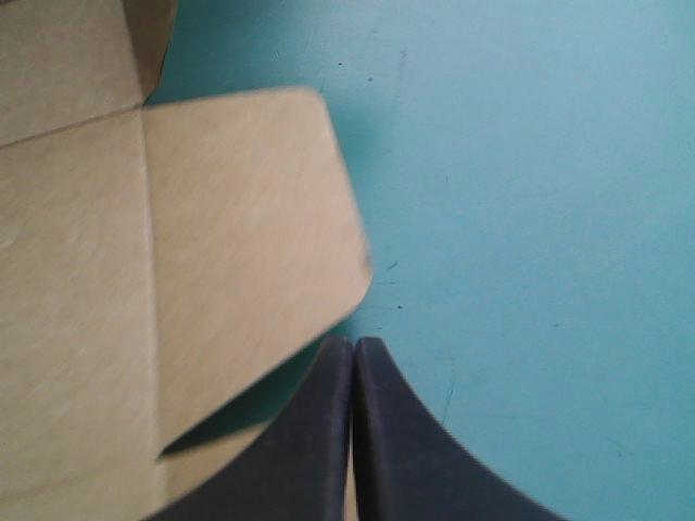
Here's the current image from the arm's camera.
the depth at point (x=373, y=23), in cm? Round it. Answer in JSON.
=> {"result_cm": 41}
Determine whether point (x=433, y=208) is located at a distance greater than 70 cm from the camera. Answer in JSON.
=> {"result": false}
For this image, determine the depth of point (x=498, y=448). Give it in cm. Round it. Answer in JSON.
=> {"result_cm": 23}
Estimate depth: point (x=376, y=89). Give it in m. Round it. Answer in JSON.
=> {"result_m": 0.36}
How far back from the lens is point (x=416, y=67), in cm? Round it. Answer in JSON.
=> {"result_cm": 38}
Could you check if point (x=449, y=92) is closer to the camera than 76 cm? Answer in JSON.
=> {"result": true}
